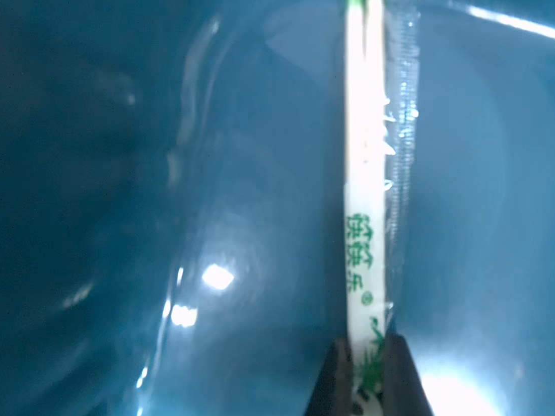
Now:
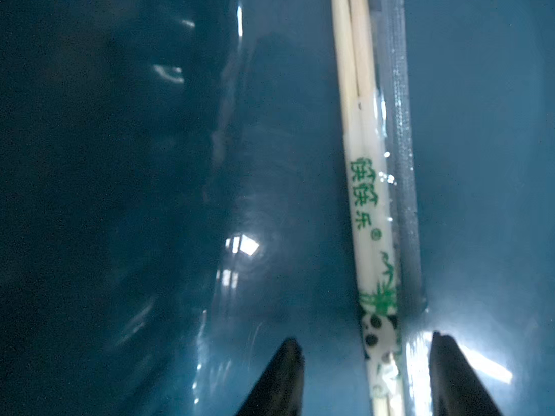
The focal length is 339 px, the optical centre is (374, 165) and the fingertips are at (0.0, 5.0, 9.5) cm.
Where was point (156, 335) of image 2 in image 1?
[86, 380]
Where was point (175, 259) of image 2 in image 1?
[116, 294]
